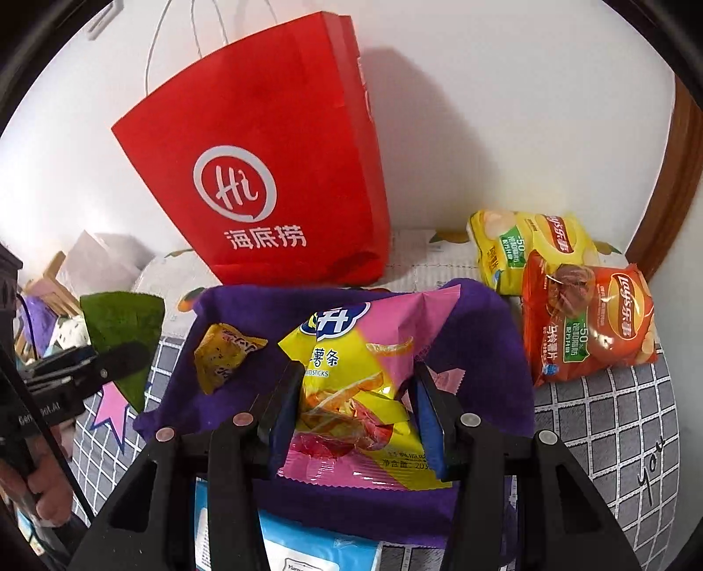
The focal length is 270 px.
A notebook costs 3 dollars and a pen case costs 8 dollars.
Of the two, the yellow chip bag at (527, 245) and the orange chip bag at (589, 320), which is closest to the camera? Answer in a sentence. The orange chip bag is closer.
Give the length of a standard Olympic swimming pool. 50 metres
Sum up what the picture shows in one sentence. A gripper is holding a colourful snack bag over a purple cloth, with a red paper bag and other snack packets nearby.
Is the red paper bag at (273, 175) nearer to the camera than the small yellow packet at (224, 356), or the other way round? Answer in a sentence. The red paper bag is in front.
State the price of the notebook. 3 dollars
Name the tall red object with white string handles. A paper carrier bag
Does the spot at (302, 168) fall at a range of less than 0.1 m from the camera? nope
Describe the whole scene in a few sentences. Black gripper fingers hold a pink and yellow snack bag above a purple cloth on a patterned table. A red paper bag with white lettering stands against a white wall, with more snack packets to the right. Another black gripper holding something flat and green is at the left.
